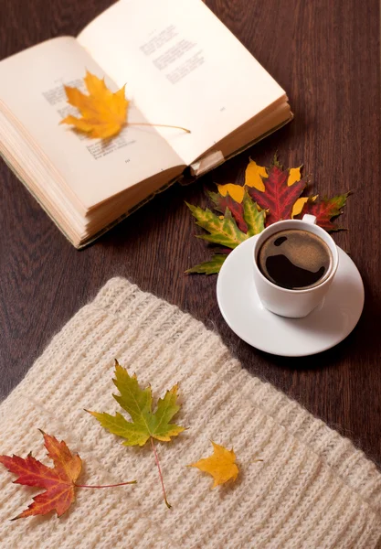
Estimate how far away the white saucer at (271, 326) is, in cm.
69.5
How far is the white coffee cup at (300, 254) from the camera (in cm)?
63.7
